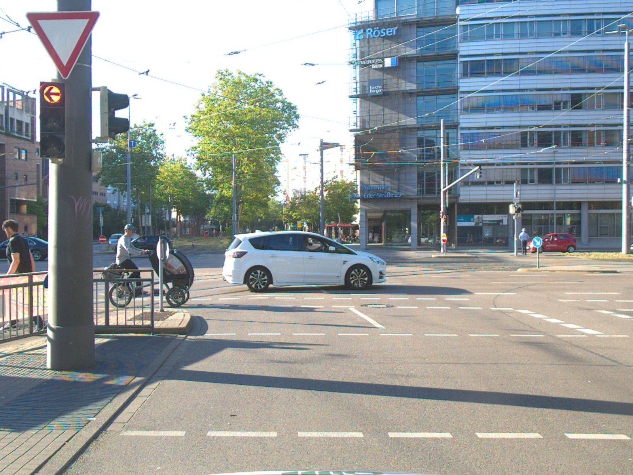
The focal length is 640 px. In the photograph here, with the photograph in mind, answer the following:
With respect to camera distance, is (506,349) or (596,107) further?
(596,107)

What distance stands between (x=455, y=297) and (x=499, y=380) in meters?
9.24

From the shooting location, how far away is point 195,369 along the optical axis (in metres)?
7.44

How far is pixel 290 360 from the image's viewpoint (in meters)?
8.07

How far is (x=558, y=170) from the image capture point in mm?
62513

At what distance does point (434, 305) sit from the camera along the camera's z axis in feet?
47.2

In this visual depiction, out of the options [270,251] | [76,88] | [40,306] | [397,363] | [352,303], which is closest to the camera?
[76,88]

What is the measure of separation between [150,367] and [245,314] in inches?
208

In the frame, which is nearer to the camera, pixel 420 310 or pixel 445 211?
pixel 420 310

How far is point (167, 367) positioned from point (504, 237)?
58369 millimetres

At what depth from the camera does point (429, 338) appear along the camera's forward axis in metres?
9.84

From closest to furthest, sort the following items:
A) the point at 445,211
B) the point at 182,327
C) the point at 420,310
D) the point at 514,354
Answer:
the point at 514,354 < the point at 182,327 < the point at 420,310 < the point at 445,211

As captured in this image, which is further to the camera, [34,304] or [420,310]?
[420,310]

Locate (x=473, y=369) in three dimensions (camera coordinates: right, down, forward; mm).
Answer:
(1859, 1485, 7612)

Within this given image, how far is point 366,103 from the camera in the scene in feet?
213

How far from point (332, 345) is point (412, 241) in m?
55.0

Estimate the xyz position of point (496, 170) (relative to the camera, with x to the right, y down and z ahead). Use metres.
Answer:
(16.86, -6.03, 60.44)

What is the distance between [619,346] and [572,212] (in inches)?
2196

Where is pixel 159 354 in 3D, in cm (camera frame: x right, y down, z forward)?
(-205, 144, 828)

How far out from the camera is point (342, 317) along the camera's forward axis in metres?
12.0

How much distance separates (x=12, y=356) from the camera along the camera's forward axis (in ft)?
26.4

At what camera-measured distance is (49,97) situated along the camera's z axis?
6911 millimetres

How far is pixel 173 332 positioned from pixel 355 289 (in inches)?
350
